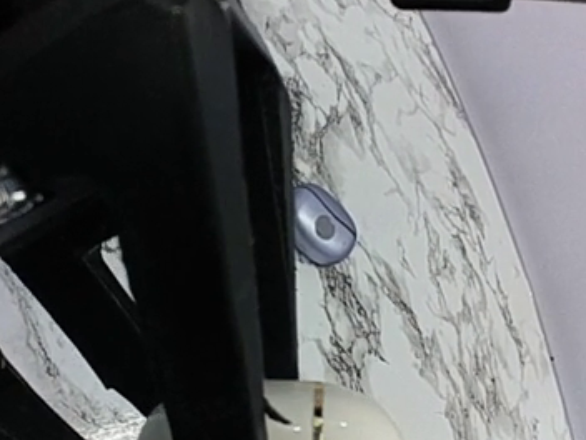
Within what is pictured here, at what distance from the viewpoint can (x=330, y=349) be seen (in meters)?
0.403

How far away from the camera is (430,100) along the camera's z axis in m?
0.623

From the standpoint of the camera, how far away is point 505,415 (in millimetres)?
512

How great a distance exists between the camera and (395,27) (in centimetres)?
63.8

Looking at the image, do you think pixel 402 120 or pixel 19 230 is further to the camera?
pixel 402 120

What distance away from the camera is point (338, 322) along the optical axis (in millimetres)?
418

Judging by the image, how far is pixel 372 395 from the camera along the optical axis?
413 mm

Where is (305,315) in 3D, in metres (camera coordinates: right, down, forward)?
(0.009, 0.067, 0.400)

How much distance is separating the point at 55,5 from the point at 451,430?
0.483m

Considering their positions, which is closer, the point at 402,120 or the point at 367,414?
the point at 367,414

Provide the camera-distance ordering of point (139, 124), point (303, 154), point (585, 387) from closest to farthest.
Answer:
1. point (139, 124)
2. point (303, 154)
3. point (585, 387)

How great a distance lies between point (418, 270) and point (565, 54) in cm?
32.6

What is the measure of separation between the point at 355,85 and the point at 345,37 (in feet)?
0.194

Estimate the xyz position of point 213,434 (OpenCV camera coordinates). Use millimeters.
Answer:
(-9, 23, 60)

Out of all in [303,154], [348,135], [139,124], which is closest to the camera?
[139,124]

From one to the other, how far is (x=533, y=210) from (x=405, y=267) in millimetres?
250

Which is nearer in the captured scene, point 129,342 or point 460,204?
point 129,342

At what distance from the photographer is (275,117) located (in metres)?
0.100

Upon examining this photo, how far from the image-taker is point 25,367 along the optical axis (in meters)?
0.268

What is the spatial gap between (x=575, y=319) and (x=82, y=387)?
0.553m

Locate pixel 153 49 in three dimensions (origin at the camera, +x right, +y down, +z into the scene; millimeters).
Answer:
(-11, -14, 43)

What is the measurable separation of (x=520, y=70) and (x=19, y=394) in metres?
0.681

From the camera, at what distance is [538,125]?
629 millimetres
